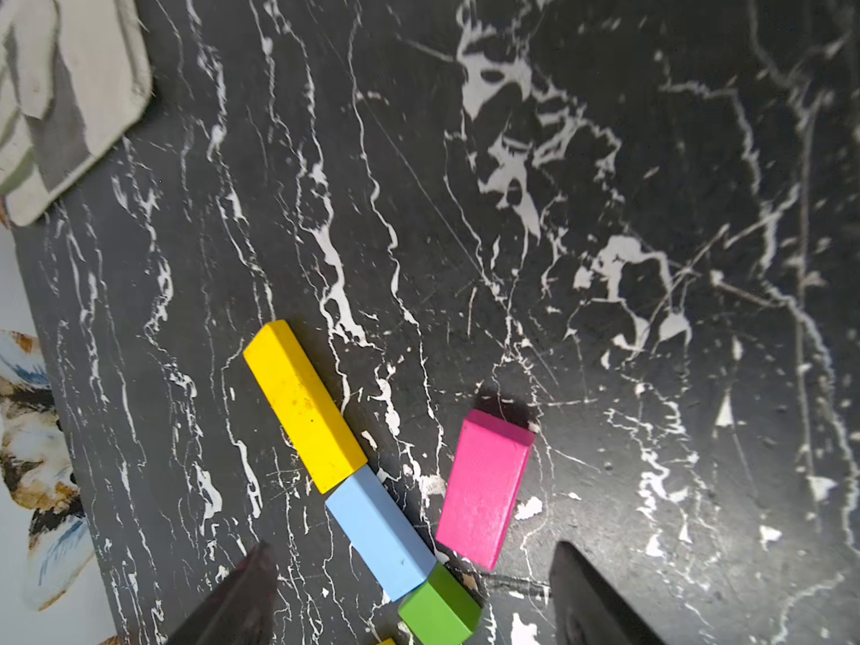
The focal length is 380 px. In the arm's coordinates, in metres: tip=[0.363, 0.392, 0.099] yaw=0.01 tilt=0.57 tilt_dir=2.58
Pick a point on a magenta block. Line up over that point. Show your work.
Magenta block: pixel (494, 443)
Spot straight below the gripper: (497, 452)
Gap right in the image ≈ -0.001 m
Gap up in the image ≈ 0.003 m
Image right, in the arm's axes = (cos(yaw), sin(yaw)) = (cos(0.01), sin(0.01)) = (1.000, 0.010)
Image up, in the arm's axes = (-sin(yaw), cos(yaw)) = (-0.010, 1.000)
Move = gap right × image right + gap up × image up = -0.001 × (1.000, 0.010) + 0.003 × (-0.010, 1.000) = (-0.001, 0.003) m
Goal = tip + move = (0.363, 0.392) + (-0.001, 0.003) = (0.362, 0.395) m
Length of the move = √((-0.001)² + 0.003²) = 0.003 m
Lined up to begin with (within 0.02 m)? 0.003 < 0.02, so yes
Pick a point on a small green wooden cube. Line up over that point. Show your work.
Small green wooden cube: pixel (440, 612)
Spot straight below the gripper: (497, 452)
Gap right in the image ≈ -0.024 m
Gap up in the image ≈ -0.083 m
Image right, in the arm's axes = (cos(yaw), sin(yaw)) = (cos(0.01), sin(0.01)) = (1.000, 0.010)
Image up, in the arm's axes = (-sin(yaw), cos(yaw)) = (-0.010, 1.000)
Move = gap right × image right + gap up × image up = -0.024 × (1.000, 0.010) + (-0.083) × (-0.010, 1.000) = (-0.023, -0.083) m
Goal = tip + move = (0.363, 0.392) + (-0.023, -0.083) = (0.340, 0.309) m
Length of the move = √((-0.023)² + (-0.083)²) = 0.086 m
Lined up to begin with (within 0.02 m)? 0.086 ≥ 0.02, so no
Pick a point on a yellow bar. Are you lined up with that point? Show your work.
Yellow bar: pixel (296, 393)
Spot straight below the gripper: (497, 452)
Gap right in the image ≈ -0.109 m
Gap up in the image ≈ 0.006 m
Image right, in the arm's axes = (cos(yaw), sin(yaw)) = (cos(0.01), sin(0.01)) = (1.000, 0.010)
Image up, in the arm's axes = (-sin(yaw), cos(yaw)) = (-0.010, 1.000)
Move = gap right × image right + gap up × image up = -0.109 × (1.000, 0.010) + 0.006 × (-0.010, 1.000) = (-0.109, 0.005) m
Goal = tip + move = (0.363, 0.392) + (-0.109, 0.005) = (0.254, 0.397) m
Length of the move = √((-0.109)² + 0.005²) = 0.109 m
Lined up (within 0.02 m)? 0.109 ≥ 0.02, so no
